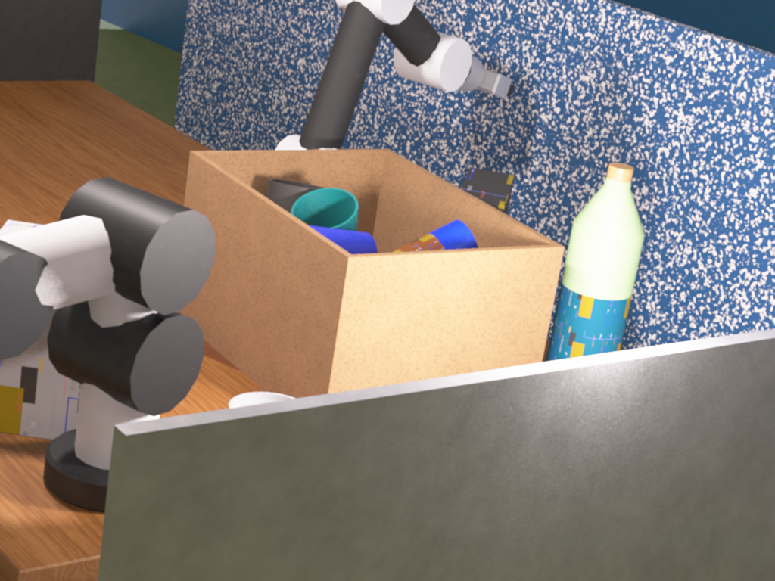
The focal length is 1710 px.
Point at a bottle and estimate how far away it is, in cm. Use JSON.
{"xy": [599, 271], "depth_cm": 205.7}
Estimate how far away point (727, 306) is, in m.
2.385
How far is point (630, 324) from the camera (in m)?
2.539
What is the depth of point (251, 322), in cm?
205.7
